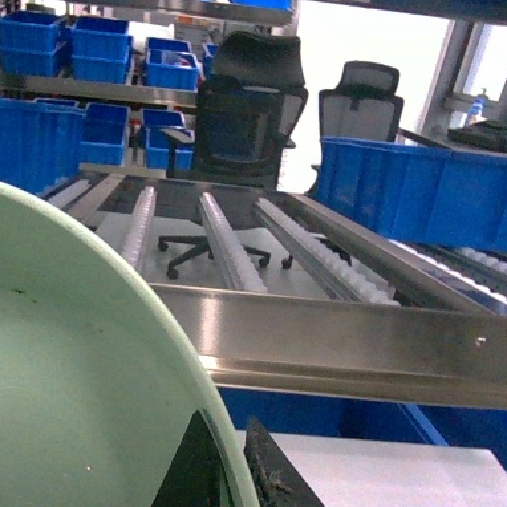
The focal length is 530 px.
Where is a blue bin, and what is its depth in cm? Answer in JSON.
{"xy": [412, 194], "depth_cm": 100.9}
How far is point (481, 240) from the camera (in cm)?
106.7
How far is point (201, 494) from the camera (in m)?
0.076
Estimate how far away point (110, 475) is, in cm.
10.9
